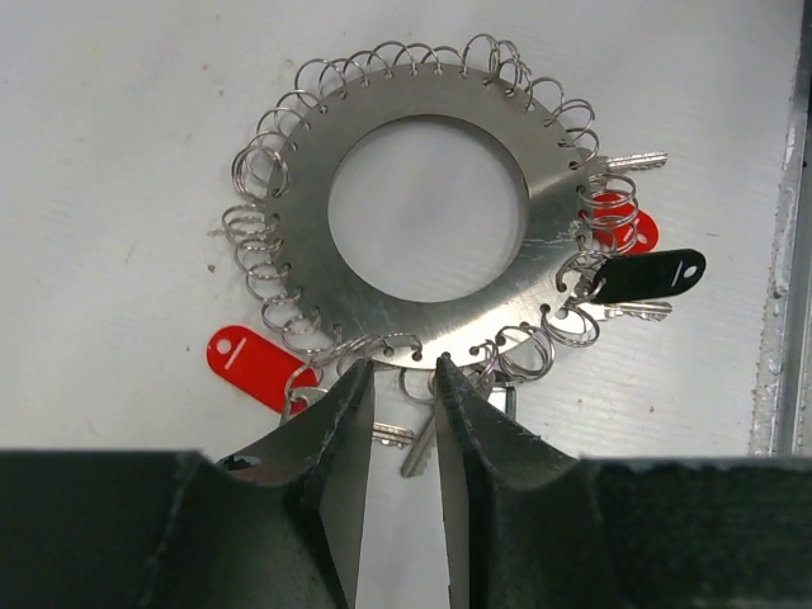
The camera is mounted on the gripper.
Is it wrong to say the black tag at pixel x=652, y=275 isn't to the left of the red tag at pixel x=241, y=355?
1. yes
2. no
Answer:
2
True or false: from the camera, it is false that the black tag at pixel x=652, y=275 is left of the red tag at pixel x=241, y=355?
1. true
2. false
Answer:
1
